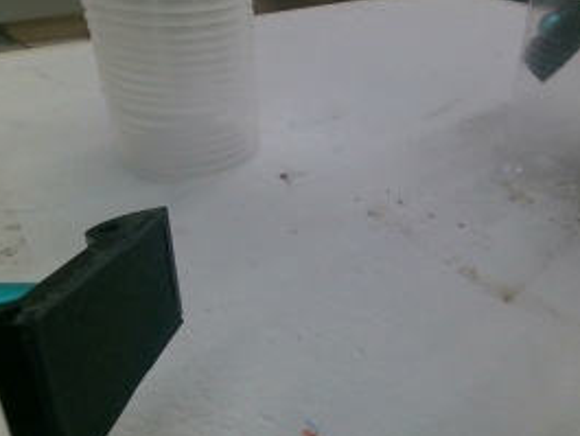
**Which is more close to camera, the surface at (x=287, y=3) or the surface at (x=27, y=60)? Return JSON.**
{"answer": "surface at (x=27, y=60)"}

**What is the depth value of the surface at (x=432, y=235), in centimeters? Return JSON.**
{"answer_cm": 20.1}

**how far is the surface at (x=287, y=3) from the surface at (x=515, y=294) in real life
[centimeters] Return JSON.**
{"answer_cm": 280.1}

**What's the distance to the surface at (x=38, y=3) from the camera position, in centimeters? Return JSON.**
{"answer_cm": 165.7}

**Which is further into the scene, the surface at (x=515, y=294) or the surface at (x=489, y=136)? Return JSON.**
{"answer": "surface at (x=489, y=136)"}

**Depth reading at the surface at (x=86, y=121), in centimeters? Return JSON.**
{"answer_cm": 28.6}

